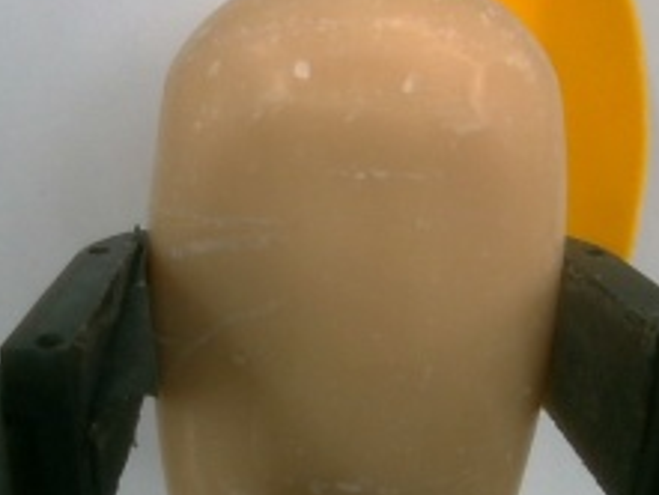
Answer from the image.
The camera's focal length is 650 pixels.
Relative to the camera, the yellow cup at 585,55 sits at a depth of 6.3 inches.
Straight-line distance, the yellow cup at 585,55 to the spot at 28,293: 6.5 inches.
In camera coordinates, the spot at 28,293 has a depth of 7.3 inches.
The distance between the camera and the spot at 603,159 comes out to 6.6 inches.
The spot at 600,19 sits 6.1 inches from the camera.
Measured from the camera, the spot at 606,207 is 6.6 inches away.
Of the spot at 43,111 and the spot at 290,82, the lower depth value goes to the spot at 290,82.
The camera depth at the spot at 424,317 is 3.2 inches.
